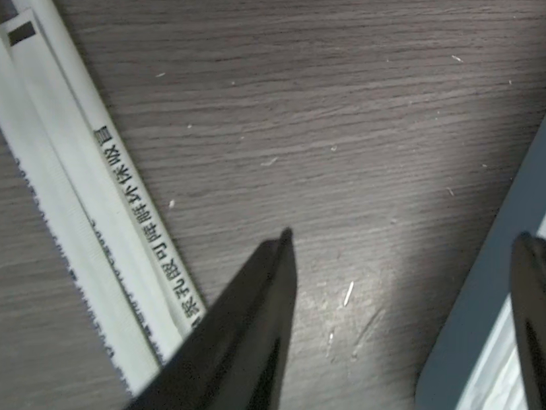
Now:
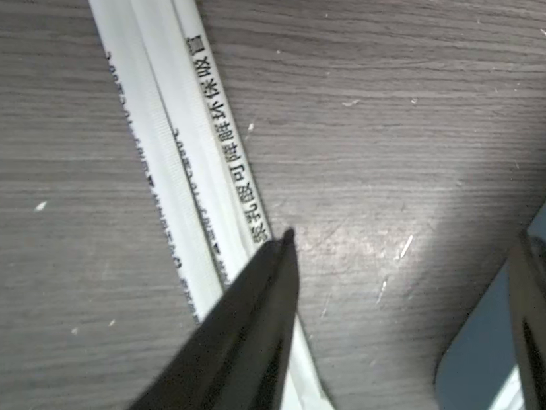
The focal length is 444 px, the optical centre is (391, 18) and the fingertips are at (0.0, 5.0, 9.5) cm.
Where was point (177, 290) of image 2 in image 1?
[115, 380]
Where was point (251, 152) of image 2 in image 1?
[175, 228]
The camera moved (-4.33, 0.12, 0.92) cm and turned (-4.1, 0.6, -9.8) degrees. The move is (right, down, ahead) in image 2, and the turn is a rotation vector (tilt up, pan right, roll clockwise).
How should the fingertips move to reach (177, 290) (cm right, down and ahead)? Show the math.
In image 1: (115, 380)
Lens distortion: small
Corrected for the turn = (115, 380) rotated by (4.1, -0.6, 9.8) degrees = (70, 283)
Parallax in x = 70 - 177 = -107 px
Pixels from centre = 70 - 391 = -321 px
Depth = (focal length * move right - pixels from centre * move ahead) / parallax = (444 * (-4.33) - (-321) * 0.92) / (-107) = (-1922.52 - (-295.32)) / (-107) = -1627.2 / (-107) = 15.2 cm
Right of the camera ≈ -7.3 cm
Down from the camera ≈ 8.8 cm
From the fingertips = (right, down, depth) - fingertips = (-7.3, 8.8, 15.2) - (0.0, 5.0, 9.5) = (-7.3, 3.8, 5.7) cm
If I closed now, would that point be between the fingertips? no
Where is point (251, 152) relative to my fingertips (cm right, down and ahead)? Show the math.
In image 1: (175, 228)
Lens distortion: small
Corrected for the turn = (175, 228) rotated by (4.1, -0.6, 9.8) degrees = (146, 153)
Parallax in x = 146 - 251 = -105 px
Pixels from centre = 146 - 391 = -245 px
Depth = (focal length * move right - pixels from centre * move ahead) / parallax = (444 * (-4.33) - (-245) * 0.92) / (-105) = (-1922.52 - (-225.4)) / (-105) = -1697.12 / (-105) = 16.2 cm
Right of the camera ≈ -5.1 cm
Down from the camera ≈ 4.6 cm
From the fingertips = (right, down, depth) - fingertips = (-5.1, 4.6, 16.2) - (0.0, 5.0, 9.5) = (-5.1, -0.4, 6.7) cm
If I closed now, would that point be between the fingertips? no
